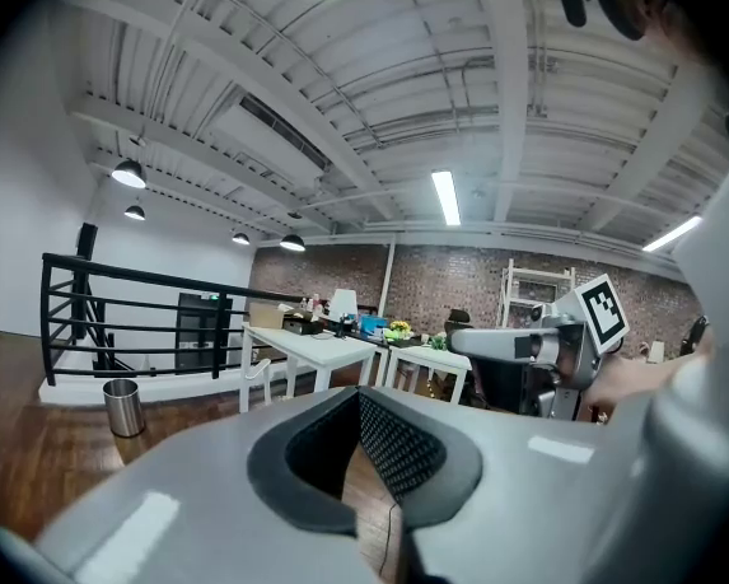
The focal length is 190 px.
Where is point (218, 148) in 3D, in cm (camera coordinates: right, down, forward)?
(-232.4, -235.1, 218.7)

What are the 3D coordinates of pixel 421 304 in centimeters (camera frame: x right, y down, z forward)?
(113.1, 24.9, 372.4)

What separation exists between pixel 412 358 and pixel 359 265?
11.299ft

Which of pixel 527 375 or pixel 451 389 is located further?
pixel 451 389

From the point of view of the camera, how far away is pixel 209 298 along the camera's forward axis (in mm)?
5704

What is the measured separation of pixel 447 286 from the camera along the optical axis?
11.600ft

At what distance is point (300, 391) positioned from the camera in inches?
73.93

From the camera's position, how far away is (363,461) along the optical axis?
42.61 inches

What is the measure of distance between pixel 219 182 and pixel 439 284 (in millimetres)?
5186

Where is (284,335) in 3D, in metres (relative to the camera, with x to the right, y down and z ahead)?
(-0.519, 0.282, 1.170)

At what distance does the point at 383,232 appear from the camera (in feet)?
14.10

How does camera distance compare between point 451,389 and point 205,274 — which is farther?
point 205,274

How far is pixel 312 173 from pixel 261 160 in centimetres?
74.5

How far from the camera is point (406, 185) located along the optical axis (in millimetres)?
2946

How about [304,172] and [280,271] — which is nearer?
[304,172]

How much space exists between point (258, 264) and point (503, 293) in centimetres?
764.2

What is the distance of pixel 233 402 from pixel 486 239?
442.8 cm

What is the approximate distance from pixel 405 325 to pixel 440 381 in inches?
54.39

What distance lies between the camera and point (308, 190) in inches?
139.15

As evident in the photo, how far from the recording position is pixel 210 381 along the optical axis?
1349 mm

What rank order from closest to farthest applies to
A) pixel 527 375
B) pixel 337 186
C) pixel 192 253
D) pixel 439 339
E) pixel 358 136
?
pixel 527 375 → pixel 439 339 → pixel 358 136 → pixel 337 186 → pixel 192 253

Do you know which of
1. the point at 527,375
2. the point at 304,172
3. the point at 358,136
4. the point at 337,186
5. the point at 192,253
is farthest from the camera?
the point at 192,253

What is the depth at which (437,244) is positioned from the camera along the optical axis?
3724mm
